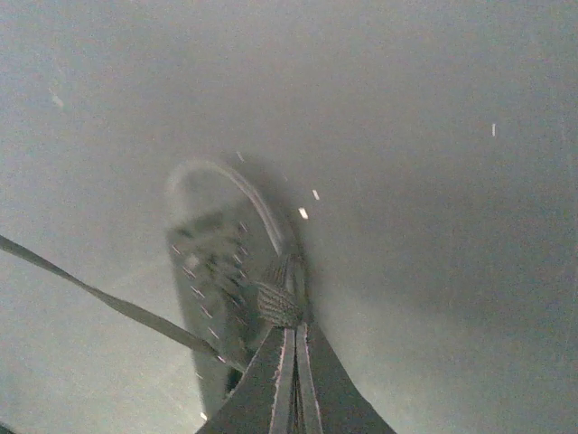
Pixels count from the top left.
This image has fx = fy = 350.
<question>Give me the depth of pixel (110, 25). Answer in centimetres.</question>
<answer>41.4 cm</answer>
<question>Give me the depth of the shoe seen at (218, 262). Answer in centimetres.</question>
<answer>22.9 cm</answer>
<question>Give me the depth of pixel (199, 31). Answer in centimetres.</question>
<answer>36.6 cm</answer>
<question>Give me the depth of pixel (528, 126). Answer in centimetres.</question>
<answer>24.2 cm</answer>
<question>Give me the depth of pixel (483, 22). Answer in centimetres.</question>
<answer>27.5 cm</answer>
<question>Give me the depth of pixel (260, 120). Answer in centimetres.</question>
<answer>31.0 cm</answer>
